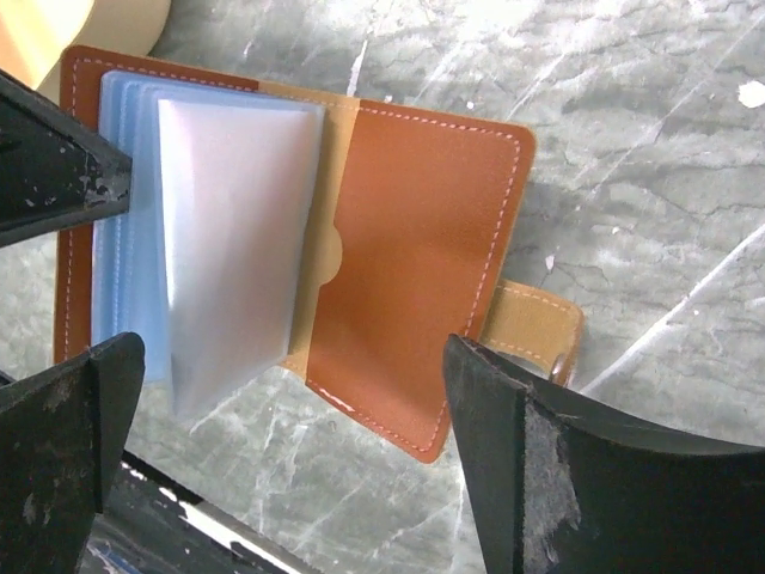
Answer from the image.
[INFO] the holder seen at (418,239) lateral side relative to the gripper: Right.
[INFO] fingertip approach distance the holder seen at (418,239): 2.8 centimeters.
